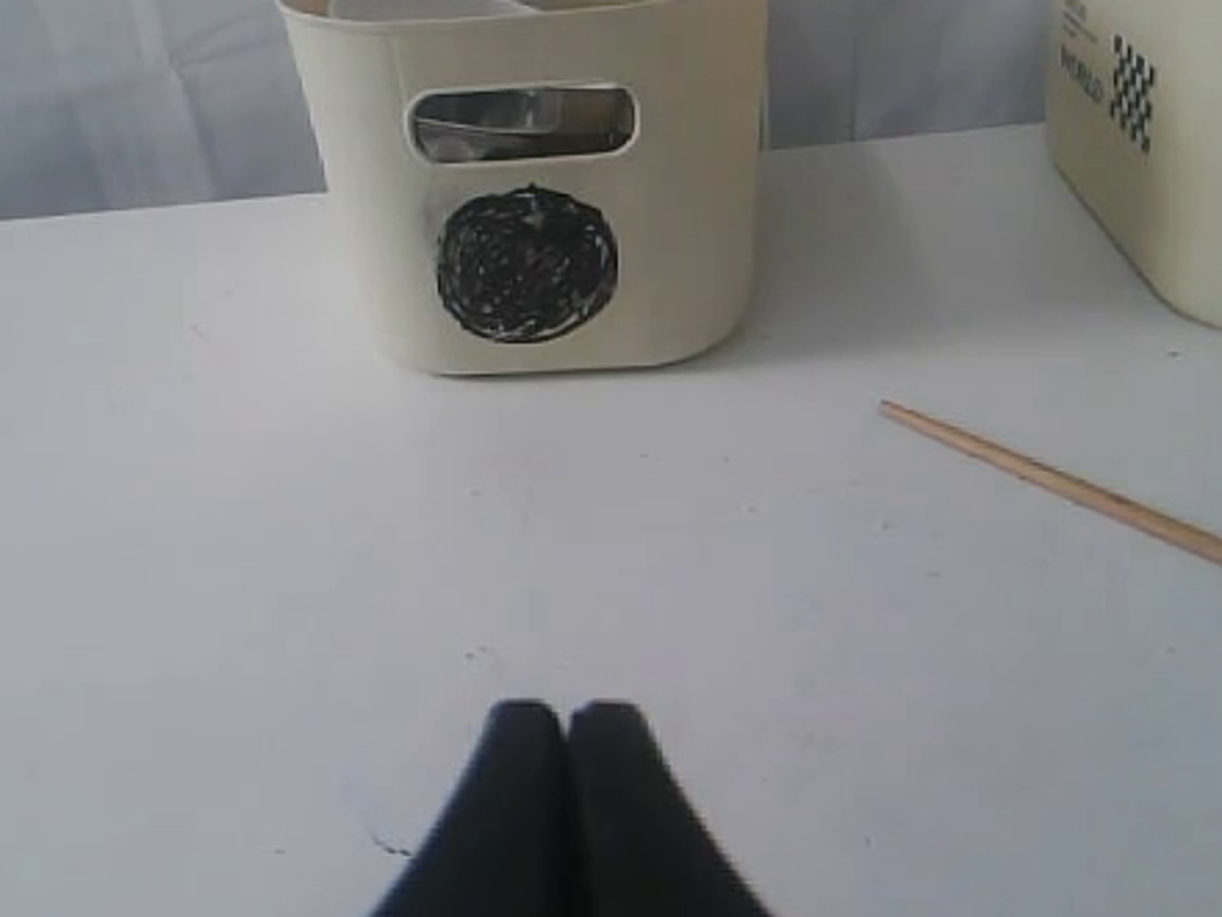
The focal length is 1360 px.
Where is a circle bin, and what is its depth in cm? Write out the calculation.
Pixel: (591, 247)
Edge pixels: (317, 137), (761, 102)
Size in the image = sqrt((761 - 317)^2 + (137 - 102)^2) = 445 px
Actual size ≈ 15.6 cm
Distance from the camera = focal length * actual size / size in the image = 1360 * 15.6 / 445 = 47.7 cm
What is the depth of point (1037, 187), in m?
0.64
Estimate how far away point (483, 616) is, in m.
0.41
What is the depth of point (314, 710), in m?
0.38
